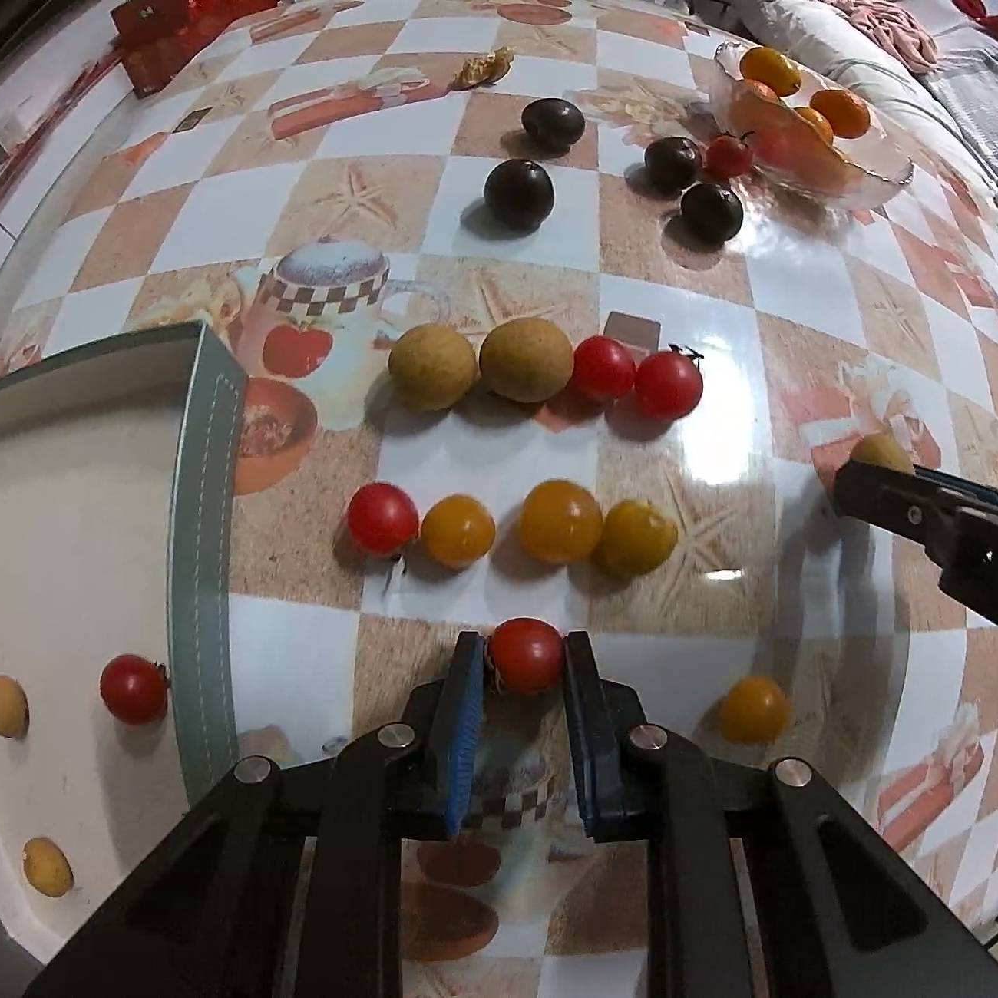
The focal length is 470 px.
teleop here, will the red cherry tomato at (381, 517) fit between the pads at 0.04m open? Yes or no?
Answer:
yes
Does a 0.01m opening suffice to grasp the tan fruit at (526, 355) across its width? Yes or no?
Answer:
no
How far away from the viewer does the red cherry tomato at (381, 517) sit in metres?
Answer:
0.122m
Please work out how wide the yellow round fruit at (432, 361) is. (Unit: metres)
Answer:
0.025m
